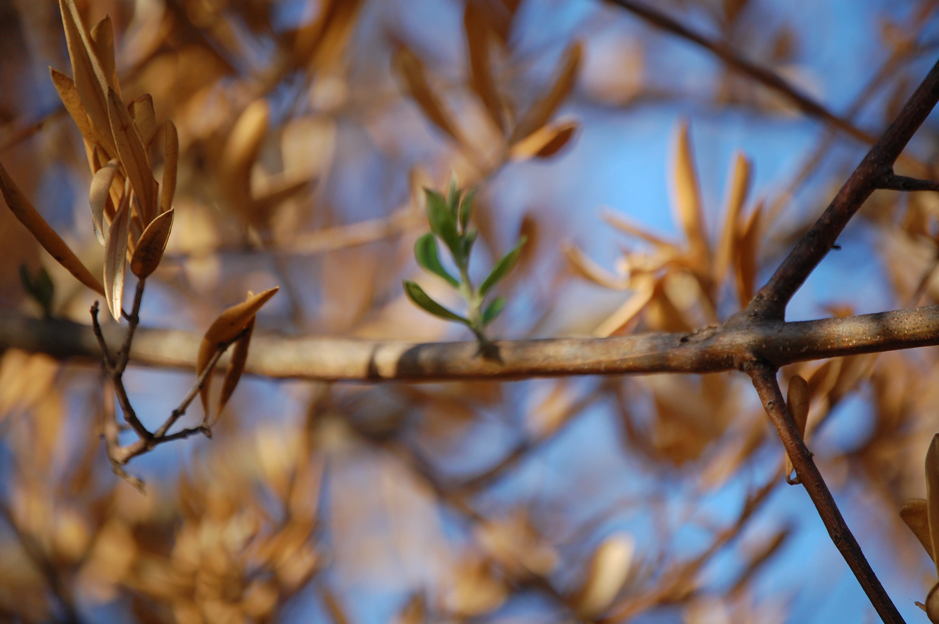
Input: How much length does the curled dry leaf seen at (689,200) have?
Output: 5 cm
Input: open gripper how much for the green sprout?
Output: 3 cm
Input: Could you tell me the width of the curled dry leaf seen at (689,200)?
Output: 1 cm
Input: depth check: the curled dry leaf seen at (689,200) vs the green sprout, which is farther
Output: the curled dry leaf
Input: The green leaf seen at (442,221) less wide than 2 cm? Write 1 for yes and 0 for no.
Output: 1
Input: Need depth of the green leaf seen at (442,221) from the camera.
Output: 20 cm
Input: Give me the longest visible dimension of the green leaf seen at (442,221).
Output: 2 cm
